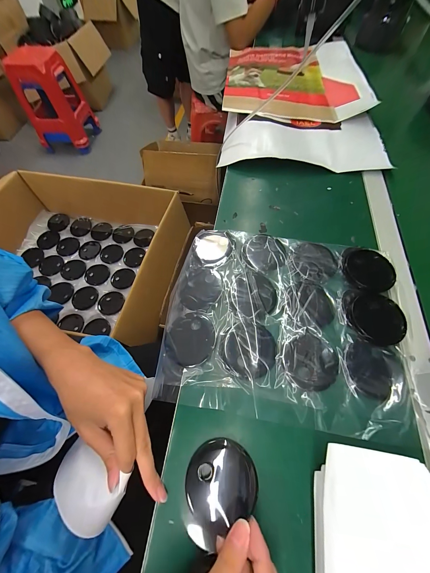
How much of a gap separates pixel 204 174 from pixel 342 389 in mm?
922

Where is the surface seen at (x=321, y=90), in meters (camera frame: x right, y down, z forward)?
(0.319, -0.589, 0.662)

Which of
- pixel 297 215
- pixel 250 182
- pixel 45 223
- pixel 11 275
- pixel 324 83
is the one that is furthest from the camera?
pixel 45 223

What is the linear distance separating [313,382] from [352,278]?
17.9cm

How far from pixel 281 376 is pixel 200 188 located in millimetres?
899

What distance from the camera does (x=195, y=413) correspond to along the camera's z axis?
10.72 inches

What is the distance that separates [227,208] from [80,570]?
23.26 inches

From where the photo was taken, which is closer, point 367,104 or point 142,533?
point 142,533

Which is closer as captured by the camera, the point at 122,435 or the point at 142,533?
the point at 122,435

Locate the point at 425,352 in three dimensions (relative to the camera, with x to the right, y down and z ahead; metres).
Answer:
(0.289, 0.091, 0.304)

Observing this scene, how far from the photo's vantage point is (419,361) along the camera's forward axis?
301 millimetres

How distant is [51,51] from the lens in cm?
167.9

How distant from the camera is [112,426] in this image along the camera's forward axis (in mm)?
230

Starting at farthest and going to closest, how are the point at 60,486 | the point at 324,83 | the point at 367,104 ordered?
the point at 324,83, the point at 367,104, the point at 60,486

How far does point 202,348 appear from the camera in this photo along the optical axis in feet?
0.99

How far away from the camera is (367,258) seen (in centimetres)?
36.5

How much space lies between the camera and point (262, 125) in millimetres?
561

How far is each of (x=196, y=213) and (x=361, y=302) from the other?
85.7cm

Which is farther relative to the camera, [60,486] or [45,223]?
[45,223]

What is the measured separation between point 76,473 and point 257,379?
0.24 metres

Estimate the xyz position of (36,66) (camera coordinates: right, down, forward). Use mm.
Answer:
(-1284, -1581, 1590)

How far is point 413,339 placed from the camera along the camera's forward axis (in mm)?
308

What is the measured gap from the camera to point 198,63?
1.03m
